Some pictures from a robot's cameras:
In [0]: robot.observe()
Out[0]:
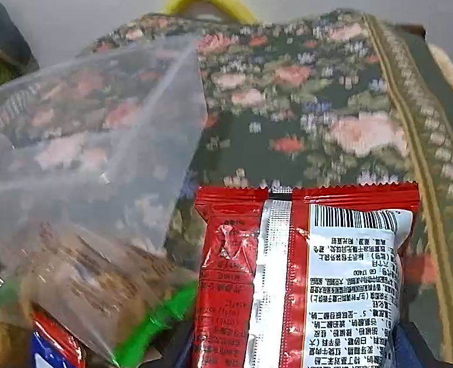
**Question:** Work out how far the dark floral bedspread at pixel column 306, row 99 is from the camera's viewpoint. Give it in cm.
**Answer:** 31.8

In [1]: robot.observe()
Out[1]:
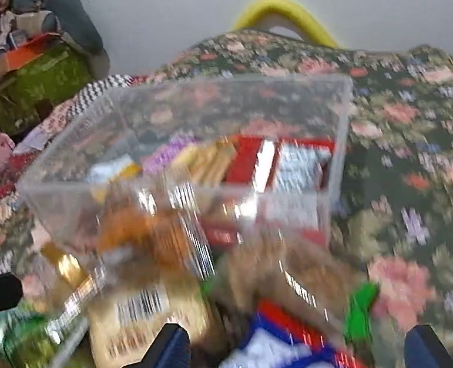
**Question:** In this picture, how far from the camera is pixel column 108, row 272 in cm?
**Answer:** 20.0

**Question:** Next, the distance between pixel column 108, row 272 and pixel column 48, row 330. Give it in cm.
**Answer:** 5.1

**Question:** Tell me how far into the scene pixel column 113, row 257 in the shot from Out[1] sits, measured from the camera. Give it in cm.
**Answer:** 19.7

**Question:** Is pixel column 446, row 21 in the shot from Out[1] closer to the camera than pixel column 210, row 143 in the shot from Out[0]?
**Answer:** no

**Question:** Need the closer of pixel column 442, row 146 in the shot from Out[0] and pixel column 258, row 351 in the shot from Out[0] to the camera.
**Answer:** pixel column 258, row 351 in the shot from Out[0]

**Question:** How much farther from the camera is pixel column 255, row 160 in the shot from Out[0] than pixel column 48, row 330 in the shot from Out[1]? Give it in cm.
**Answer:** 6.0

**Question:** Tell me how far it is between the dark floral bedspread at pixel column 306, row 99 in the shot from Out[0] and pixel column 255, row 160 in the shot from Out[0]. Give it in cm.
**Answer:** 11.2

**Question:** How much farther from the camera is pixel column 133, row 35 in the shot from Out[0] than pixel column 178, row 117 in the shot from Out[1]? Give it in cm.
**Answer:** 22.6

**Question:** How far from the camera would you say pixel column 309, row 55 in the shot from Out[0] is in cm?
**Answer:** 41.8

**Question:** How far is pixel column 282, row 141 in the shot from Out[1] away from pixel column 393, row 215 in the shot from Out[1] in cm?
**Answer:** 10.8

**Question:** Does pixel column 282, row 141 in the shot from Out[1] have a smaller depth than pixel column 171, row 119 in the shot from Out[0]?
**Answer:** no

